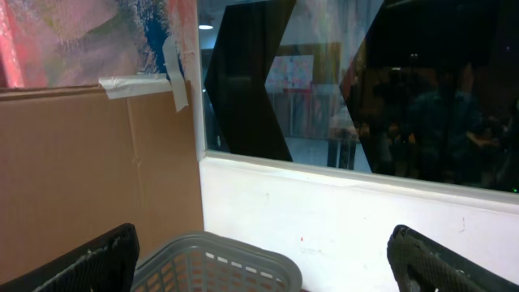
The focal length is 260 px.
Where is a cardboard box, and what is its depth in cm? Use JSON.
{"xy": [100, 163], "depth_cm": 55.3}
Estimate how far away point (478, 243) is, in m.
0.56
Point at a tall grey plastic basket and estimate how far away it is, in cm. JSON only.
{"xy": [206, 263], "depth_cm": 58.7}
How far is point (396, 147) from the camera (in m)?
0.62
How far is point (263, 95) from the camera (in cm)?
74.7
